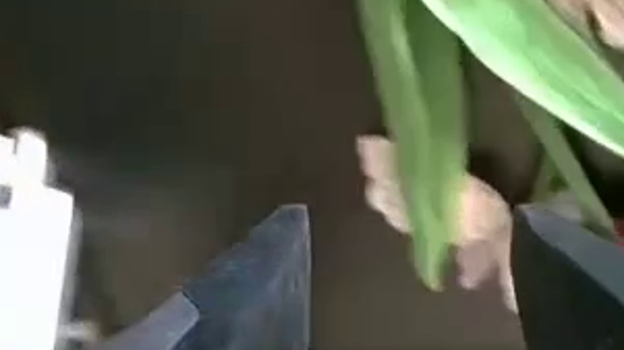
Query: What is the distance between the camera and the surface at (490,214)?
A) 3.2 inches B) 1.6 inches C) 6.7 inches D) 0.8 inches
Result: C
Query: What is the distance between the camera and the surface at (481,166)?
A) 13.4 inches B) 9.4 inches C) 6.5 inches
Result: C
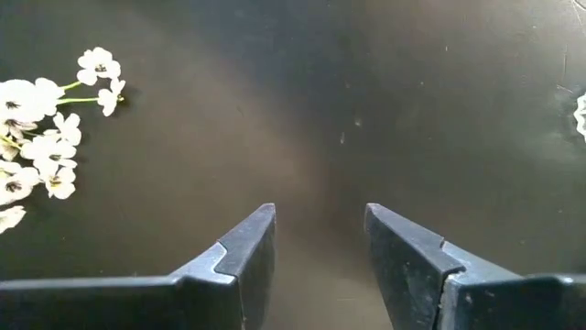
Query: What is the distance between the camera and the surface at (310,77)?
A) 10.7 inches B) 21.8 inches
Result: A
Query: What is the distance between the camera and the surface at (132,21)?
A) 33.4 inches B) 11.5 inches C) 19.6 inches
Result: B
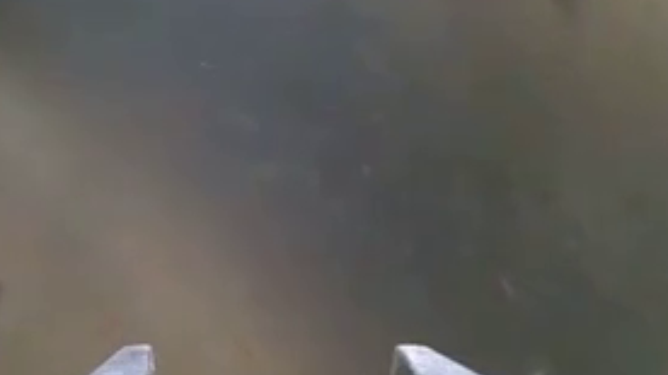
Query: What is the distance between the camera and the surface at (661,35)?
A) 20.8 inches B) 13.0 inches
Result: B
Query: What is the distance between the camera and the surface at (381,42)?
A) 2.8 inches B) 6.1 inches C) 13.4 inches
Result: C
